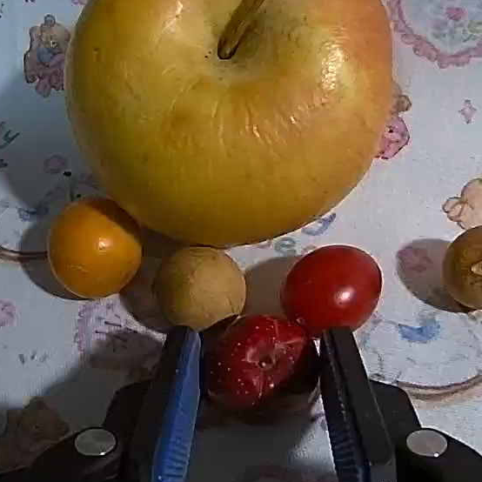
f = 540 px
Query: If one person said the small round orange fruit at column 93, row 249 is left of the small red strawberry at column 261, row 363 and another said the small red strawberry at column 261, row 363 is left of the small round orange fruit at column 93, row 249, which claim would be wrong, the second claim or the first claim?
Result: The second claim.
Query: If I want to set a napkin beside the glossy red cherry tomato at column 332, row 288 on the side away from the small round orange fruit at column 93, row 249, which side of the glossy red cherry tomato at column 332, row 288 is that in the image, left or right?
Result: Right.
Query: Loading items starting from the right side of the image, is the glossy red cherry tomato at column 332, row 288 loaded after or before the tan round fruit at column 200, row 288?
Result: Before.
Query: If y increases upward from the bottom of the image, is the y of the tan round fruit at column 200, row 288 minus the y of the small red strawberry at column 261, row 363 negative or positive?
Result: Positive.
